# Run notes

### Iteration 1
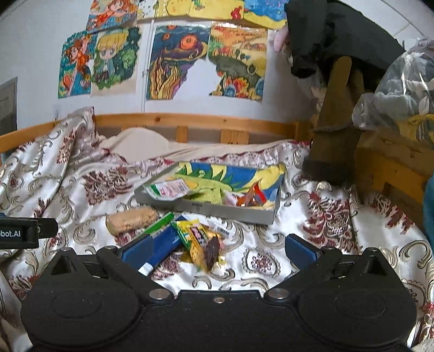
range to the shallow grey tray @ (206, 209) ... 0.43 m.
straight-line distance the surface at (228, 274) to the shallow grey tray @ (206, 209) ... 0.17 m.
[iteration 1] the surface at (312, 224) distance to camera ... 0.41 m.
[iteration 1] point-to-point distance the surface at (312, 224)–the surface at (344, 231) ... 0.08 m.

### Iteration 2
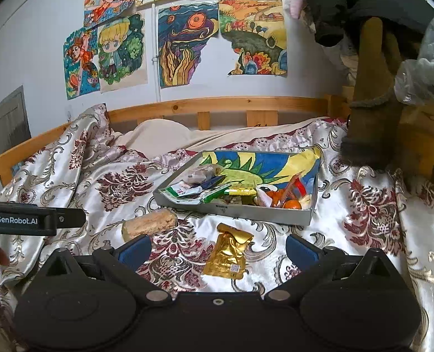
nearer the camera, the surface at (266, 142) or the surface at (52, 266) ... The surface at (52, 266).
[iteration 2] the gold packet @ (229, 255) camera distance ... 0.31 m.
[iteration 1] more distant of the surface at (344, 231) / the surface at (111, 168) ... The surface at (111, 168).
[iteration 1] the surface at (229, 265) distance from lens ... 0.32 m.
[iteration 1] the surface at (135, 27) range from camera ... 0.67 m.
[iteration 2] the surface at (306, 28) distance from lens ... 0.62 m.
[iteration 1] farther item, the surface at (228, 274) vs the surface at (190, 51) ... The surface at (190, 51).
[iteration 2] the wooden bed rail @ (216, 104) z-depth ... 0.75 m.
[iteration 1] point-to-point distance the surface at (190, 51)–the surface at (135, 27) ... 0.31 m.
